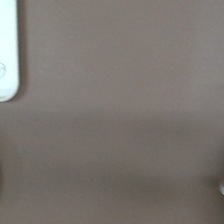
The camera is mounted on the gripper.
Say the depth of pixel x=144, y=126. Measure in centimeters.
approx. 58.5 centimeters
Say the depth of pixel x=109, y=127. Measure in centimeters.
approx. 60.4 centimeters
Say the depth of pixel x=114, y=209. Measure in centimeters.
approx. 61.1 centimeters
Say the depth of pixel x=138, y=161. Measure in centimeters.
approx. 59.2 centimeters
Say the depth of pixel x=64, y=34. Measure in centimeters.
approx. 61.8 centimeters
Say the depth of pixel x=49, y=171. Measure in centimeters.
approx. 64.5 centimeters
